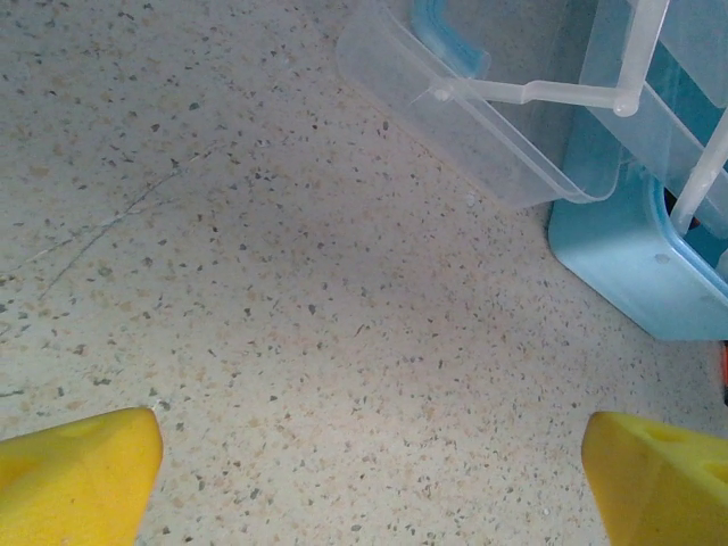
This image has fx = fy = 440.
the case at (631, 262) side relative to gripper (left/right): right
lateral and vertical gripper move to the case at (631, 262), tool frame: right by 14.5 cm, down by 3.3 cm
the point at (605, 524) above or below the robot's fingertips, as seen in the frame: below
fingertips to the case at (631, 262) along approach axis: 15.5 cm
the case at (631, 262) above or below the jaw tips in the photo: above
